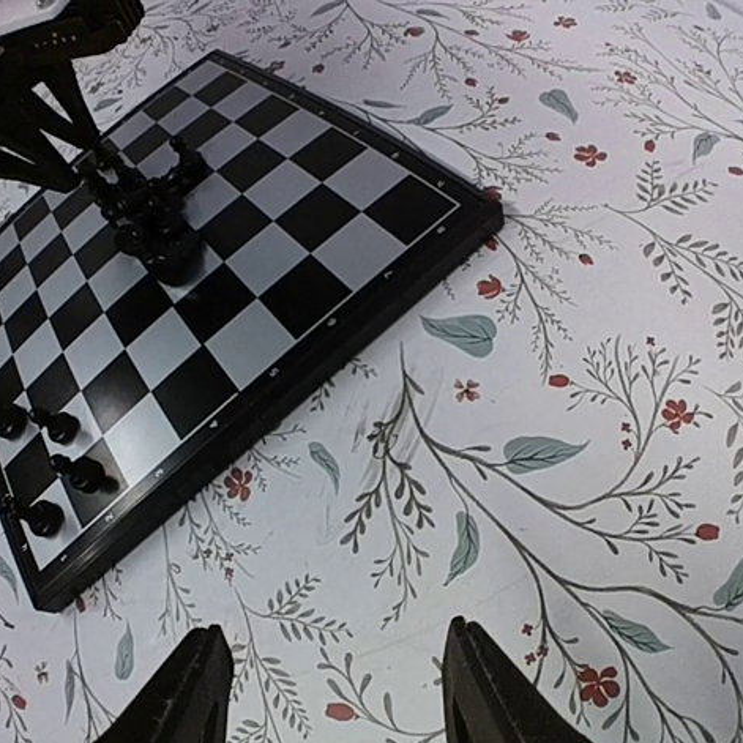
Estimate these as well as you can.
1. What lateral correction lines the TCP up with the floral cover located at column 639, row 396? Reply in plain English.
In the left-right direction, the floral cover located at column 639, row 396 is displaced from the claw by 12 centimeters right.
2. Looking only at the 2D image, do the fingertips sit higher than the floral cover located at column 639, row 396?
No.
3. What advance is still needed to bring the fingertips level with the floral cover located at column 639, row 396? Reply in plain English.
Measured along the approach axis, the fingertips are short of the floral cover located at column 639, row 396 by 10 centimeters.
